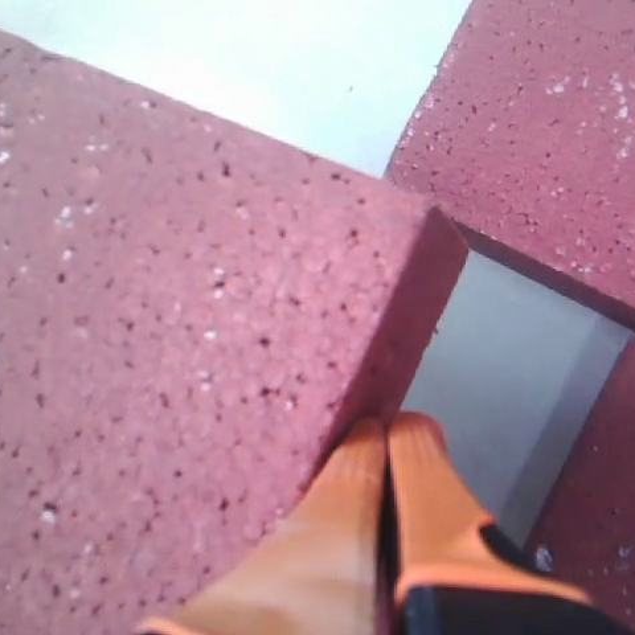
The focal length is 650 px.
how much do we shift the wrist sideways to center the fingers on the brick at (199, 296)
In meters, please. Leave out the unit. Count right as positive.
-0.033
